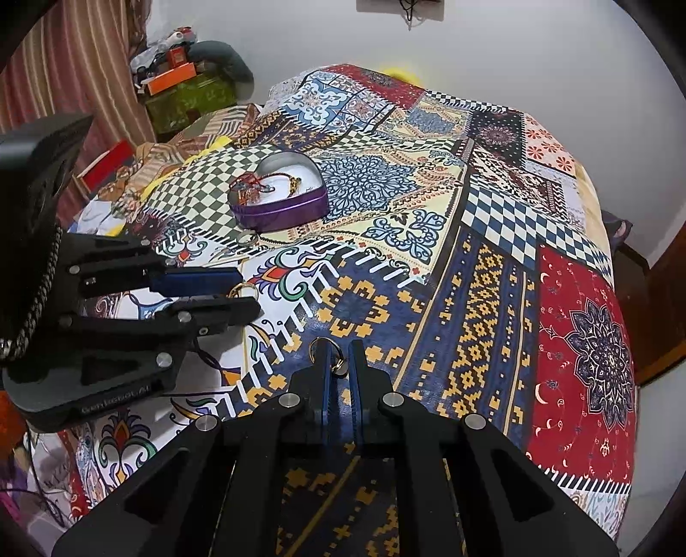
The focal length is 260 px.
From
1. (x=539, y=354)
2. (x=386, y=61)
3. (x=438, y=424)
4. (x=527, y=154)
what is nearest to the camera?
(x=438, y=424)

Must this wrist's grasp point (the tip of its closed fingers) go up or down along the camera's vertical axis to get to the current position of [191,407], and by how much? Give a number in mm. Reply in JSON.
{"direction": "down", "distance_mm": 26}

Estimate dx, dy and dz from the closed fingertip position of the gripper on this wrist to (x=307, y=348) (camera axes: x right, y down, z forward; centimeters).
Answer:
(-1.6, -0.2, 1.0)

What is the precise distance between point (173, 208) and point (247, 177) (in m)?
0.14

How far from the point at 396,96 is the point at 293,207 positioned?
53.2 centimetres

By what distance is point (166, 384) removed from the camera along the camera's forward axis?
0.286 feet

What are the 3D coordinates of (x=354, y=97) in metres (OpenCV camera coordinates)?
(0.042, -0.396, 0.461)

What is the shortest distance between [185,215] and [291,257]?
0.600 feet

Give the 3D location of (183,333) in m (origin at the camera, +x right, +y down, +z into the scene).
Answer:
(-0.068, 0.022, 0.104)

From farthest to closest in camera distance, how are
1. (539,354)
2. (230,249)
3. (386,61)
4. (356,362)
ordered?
(386,61) → (230,249) → (539,354) → (356,362)

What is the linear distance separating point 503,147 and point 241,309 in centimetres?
59.3

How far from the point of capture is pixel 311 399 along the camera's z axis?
81 millimetres

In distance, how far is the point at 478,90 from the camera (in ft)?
2.89

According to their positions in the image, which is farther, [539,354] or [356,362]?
[539,354]

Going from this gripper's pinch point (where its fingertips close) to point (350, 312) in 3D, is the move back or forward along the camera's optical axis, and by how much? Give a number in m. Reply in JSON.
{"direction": "forward", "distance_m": 0.023}

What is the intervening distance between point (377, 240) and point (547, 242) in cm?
18.9

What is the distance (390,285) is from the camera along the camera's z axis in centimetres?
16.5

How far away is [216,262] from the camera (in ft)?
0.74

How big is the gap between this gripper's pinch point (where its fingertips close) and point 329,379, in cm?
3.8

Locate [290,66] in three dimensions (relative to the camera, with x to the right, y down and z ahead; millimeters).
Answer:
(-250, -1236, 1120)

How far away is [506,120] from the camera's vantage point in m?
0.47

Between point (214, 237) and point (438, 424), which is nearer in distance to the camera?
point (438, 424)

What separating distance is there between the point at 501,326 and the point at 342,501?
13.9 centimetres

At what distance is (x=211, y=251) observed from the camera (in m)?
0.24

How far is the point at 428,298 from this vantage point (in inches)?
6.28

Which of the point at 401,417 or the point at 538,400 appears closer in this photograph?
the point at 401,417

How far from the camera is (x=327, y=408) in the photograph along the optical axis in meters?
0.08
